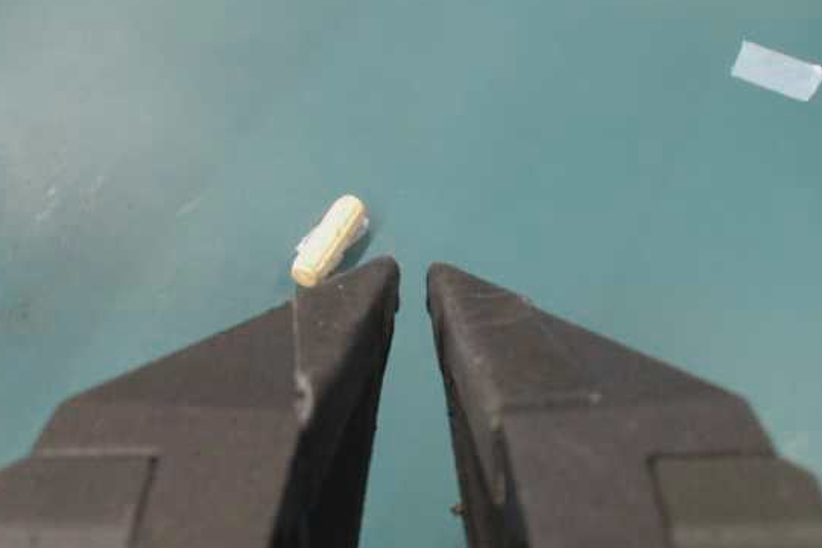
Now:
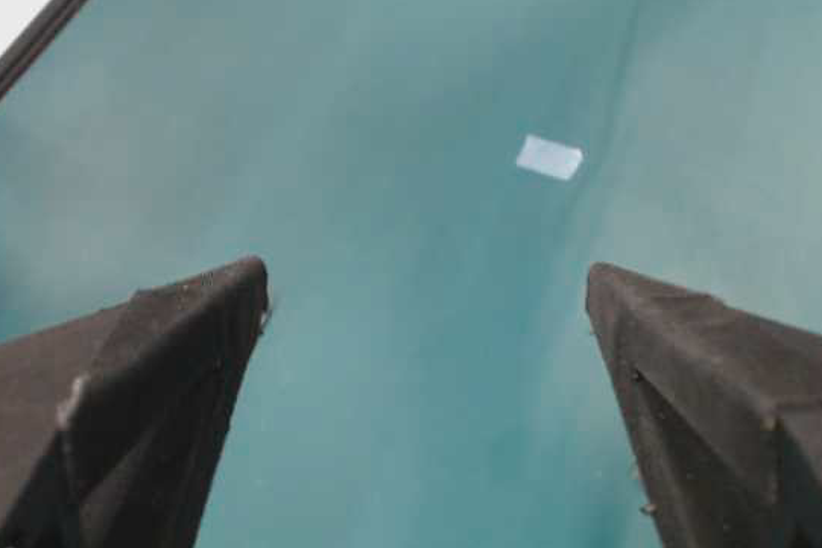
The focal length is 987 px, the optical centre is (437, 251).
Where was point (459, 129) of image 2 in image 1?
[644, 27]
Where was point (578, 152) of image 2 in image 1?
[817, 68]
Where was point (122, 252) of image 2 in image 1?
[140, 136]
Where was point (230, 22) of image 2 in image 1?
out of view
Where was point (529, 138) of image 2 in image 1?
[748, 45]
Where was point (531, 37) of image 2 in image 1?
out of view
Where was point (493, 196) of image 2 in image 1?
[699, 114]
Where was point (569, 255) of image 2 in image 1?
[819, 203]
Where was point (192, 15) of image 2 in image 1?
out of view
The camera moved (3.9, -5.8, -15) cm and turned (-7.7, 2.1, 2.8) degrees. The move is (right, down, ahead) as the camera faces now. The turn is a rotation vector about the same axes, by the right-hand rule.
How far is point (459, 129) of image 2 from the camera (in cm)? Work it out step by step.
Match in image 1: (644, 27)
Lens distortion: small
Without the rotation = (644, 27) rotated by (7.7, -2.1, -2.8) degrees = (599, -125)
Disparity in y = -125 − 129 = -254 px
Pixels from centre = -125 − 251 = -376 px
Depth = (focal length × move down − pixels from centre × move ahead) / disparity = (987 × (-5.8) − (-376) × (-15)) / (-254) = (-5724.6 − 5640) / (-254) = -11364.6 / (-254) = 44.7 cm
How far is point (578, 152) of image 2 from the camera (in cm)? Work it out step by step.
Match in image 1: (817, 68)
Lens distortion: small
Without the rotation = (817, 68) rotated by (7.7, -2.1, -2.8) degrees = (776, -88)
Disparity in y = -88 − 152 = -240 px
Pixels from centre = -88 − 251 = -339 px
Depth = (focal length × move down − pixels from centre × move ahead) / disparity = (987 × (-5.8) − (-339) × (-15)) / (-240) = (-5724.6 − 5085) / (-240) = -10809.6 / (-240) = 45.0 cm
